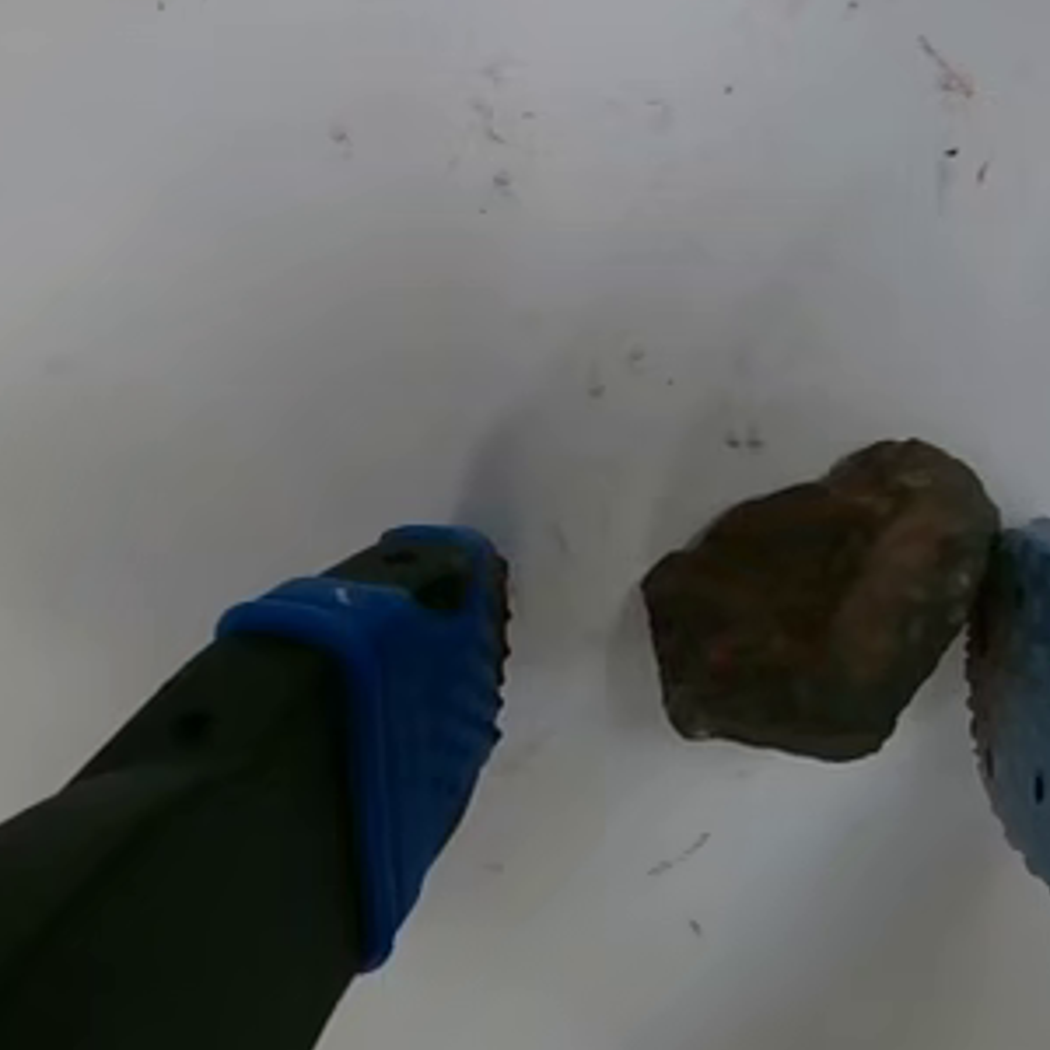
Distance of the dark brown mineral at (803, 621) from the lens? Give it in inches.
4.2 in
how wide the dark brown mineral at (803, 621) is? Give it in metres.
0.029 m
